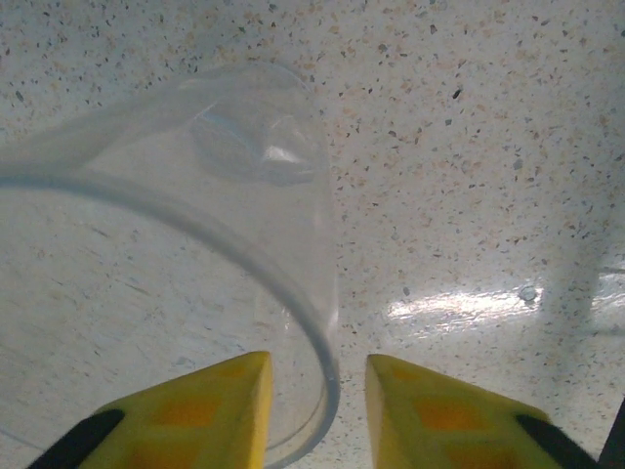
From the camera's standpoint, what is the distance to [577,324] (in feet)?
0.671

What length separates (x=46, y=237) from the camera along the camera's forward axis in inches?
9.11

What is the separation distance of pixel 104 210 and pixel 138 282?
0.048m

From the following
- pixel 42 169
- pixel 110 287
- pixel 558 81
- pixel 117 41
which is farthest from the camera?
pixel 110 287

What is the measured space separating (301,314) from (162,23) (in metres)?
0.166

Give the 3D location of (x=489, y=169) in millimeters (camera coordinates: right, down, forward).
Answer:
(84, -31, 180)

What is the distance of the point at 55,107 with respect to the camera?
0.656ft

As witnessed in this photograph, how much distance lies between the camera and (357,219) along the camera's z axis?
200mm

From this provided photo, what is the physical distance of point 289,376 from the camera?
24.4 cm

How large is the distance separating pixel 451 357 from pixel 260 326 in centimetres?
11.6

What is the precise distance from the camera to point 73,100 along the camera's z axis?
19.7 cm

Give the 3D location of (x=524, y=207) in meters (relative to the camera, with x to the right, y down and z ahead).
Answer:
(0.104, -0.013, 0.185)

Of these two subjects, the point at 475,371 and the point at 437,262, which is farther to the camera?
the point at 475,371

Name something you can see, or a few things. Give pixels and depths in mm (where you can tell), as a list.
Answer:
- desk (487,147): 176 mm
- clear cup (195,194)

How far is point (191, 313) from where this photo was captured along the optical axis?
237 millimetres

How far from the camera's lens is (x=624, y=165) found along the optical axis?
6.73 inches

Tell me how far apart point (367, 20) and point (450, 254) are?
0.393 feet

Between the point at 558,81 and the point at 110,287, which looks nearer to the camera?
the point at 558,81
